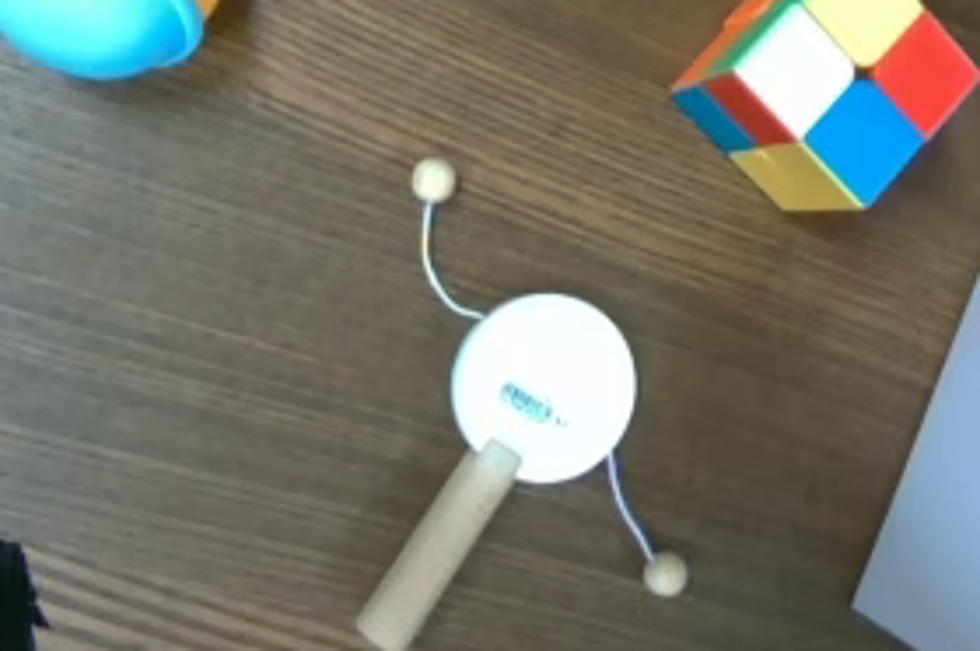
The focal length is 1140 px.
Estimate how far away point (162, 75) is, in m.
0.288
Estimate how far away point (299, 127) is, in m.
0.297
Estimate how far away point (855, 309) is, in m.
0.337
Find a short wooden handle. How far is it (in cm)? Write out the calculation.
Pixel: (477, 488)
Edges: (374, 644), (504, 445)
Apparent span = √((504 - 374)² + (644 - 445)²) = 238 px
Real span ≈ 5.8 cm
Depth = focal length × real span / apparent span = 1140 × 5.8 / 238 = 27.8 cm
